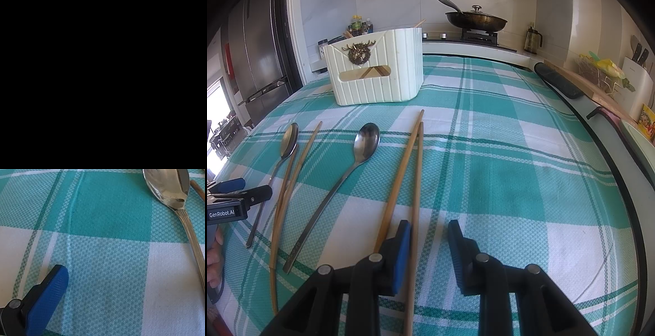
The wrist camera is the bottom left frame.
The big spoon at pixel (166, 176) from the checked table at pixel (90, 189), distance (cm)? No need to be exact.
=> Roughly 7 centimetres.
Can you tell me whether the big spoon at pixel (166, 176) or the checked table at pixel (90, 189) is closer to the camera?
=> The big spoon is closer.
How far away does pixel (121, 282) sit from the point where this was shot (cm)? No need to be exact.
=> Pixel (121, 282) sits about 11 centimetres away.
